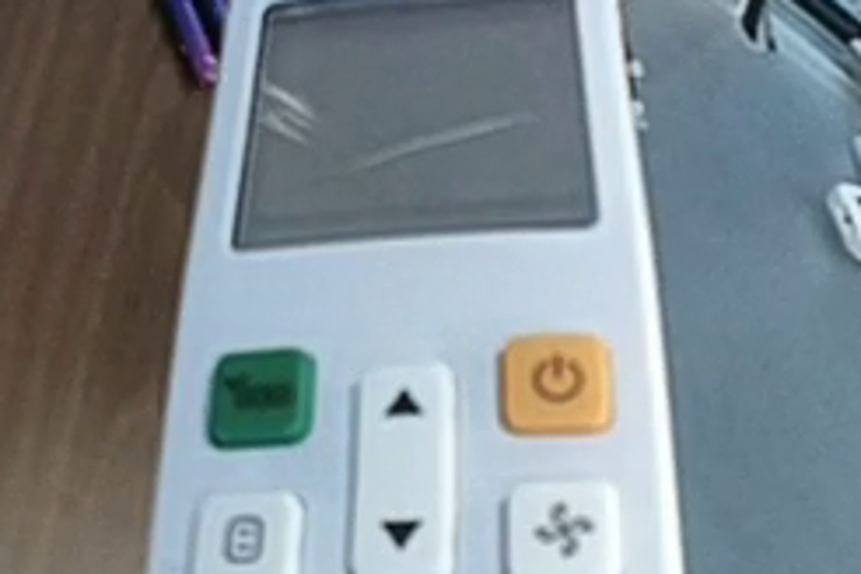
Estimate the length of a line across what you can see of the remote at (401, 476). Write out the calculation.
True span: about 4.4 cm
Edge pixels: (162, 476), (673, 476)
Span in the image = 673 - 162 = 511 px
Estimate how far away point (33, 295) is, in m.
0.33
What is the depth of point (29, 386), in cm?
31.2
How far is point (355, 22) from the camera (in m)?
0.13
